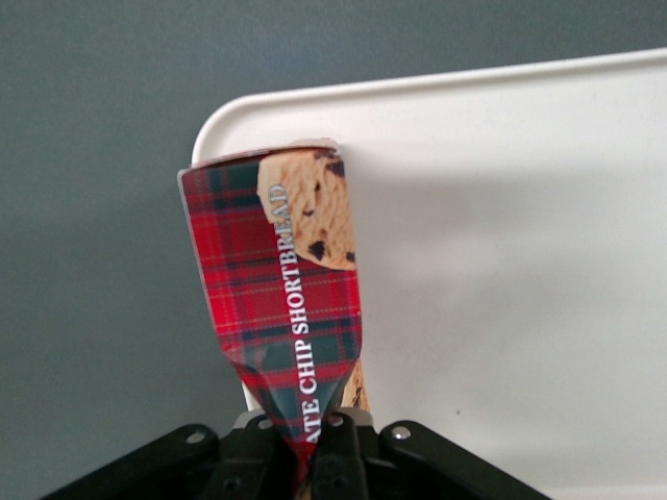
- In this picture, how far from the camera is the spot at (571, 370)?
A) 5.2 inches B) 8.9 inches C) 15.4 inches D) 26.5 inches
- B
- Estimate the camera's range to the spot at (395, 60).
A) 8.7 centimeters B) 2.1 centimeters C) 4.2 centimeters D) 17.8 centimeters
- D
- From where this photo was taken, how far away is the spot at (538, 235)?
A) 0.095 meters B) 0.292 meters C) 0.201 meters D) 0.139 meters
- C
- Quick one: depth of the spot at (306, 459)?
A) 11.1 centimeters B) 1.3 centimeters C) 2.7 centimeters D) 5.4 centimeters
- A
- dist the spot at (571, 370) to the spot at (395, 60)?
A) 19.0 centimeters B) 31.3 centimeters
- A
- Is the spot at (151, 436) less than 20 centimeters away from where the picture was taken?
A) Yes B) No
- B
